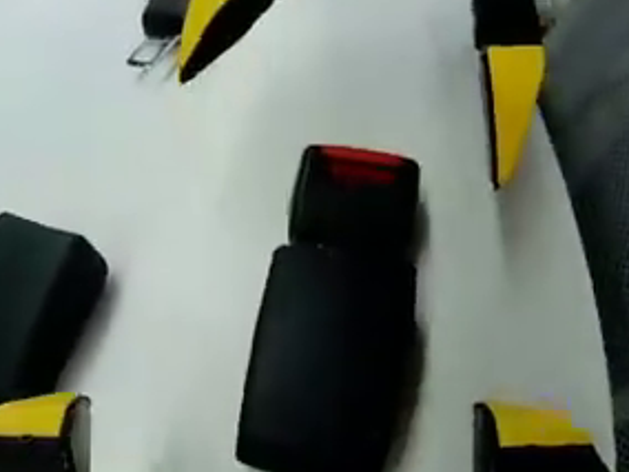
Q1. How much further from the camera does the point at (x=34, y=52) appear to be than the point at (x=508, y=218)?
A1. The range offset of the point at (x=34, y=52) beyond the point at (x=508, y=218) is 0.080 m.

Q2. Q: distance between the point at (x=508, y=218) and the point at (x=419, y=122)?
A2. From the point at (x=508, y=218) to the point at (x=419, y=122) it is 0.069 m.

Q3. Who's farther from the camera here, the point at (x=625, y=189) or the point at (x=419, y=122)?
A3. Of the point at (x=625, y=189) and the point at (x=419, y=122), the one sitting further away is the point at (x=419, y=122).

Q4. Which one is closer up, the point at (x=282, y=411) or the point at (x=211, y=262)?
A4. Weighing the point at (x=282, y=411) against the point at (x=211, y=262) for camera distance, the nearer is the point at (x=282, y=411).

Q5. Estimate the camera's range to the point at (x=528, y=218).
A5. The range from the camera to the point at (x=528, y=218) is 0.201 m.

